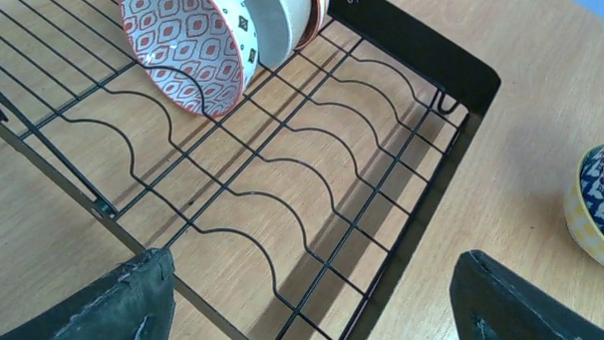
To push the patterned bowl located at (189, 37) off the nearer of the photo's left and right edges, which side of it do I poke, right or left? Answer: right
Placing a thin print of this photo face down on a lightbox and looking down through the paper, which side would the patterned bowl located at (189, 37) appear on: left or right? Answer: right
